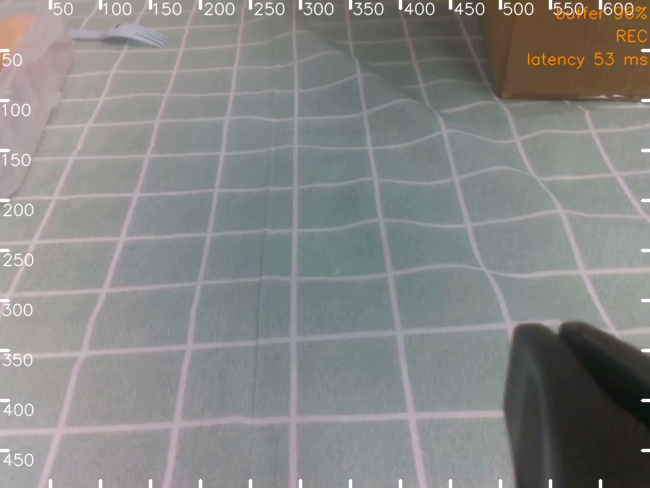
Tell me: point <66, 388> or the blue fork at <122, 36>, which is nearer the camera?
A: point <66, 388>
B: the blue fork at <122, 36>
A
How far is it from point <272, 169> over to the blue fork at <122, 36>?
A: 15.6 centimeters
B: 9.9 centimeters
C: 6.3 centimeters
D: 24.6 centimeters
D
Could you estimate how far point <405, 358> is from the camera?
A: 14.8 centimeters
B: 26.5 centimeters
B
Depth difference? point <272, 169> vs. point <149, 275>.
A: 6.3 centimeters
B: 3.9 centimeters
A
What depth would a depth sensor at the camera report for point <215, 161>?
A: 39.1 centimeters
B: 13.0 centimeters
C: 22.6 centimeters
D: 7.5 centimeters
A
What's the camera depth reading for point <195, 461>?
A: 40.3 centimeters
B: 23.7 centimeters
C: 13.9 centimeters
B
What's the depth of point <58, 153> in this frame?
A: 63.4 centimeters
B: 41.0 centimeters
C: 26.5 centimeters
B
